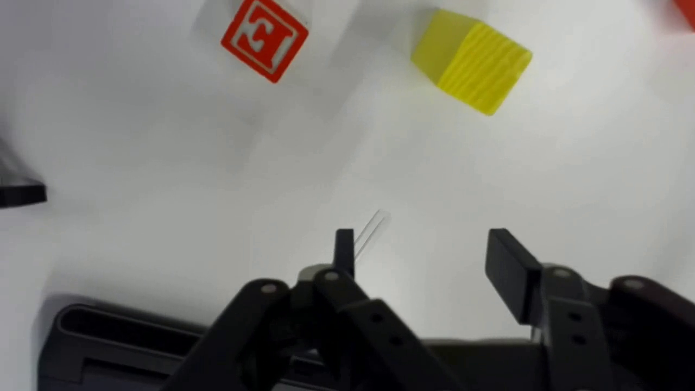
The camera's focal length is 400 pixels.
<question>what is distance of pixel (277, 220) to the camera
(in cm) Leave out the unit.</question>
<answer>25.5</answer>
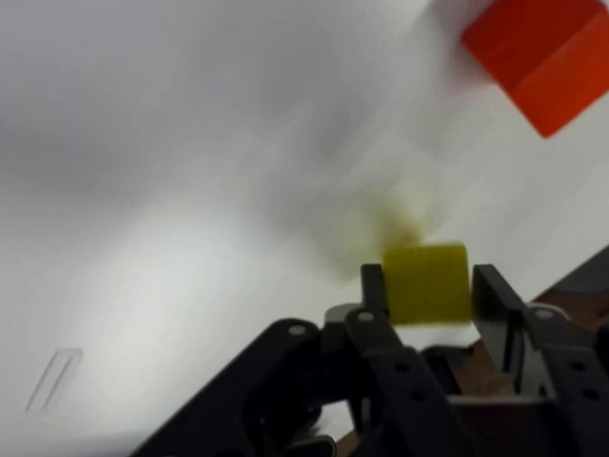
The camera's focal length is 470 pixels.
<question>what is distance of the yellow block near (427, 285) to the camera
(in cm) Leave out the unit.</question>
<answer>16.6</answer>
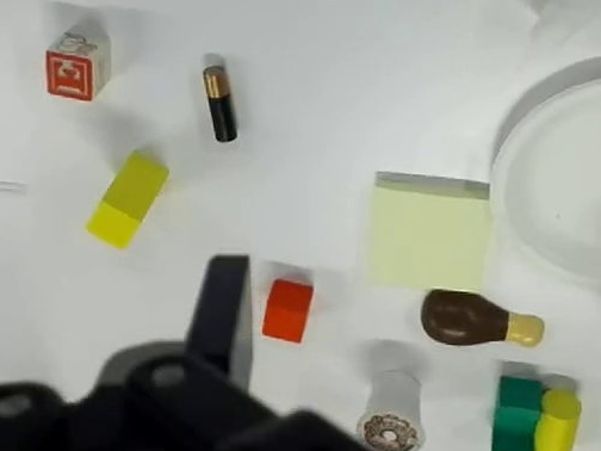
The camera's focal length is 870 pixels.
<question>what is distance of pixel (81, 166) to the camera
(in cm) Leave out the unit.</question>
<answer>60.4</answer>
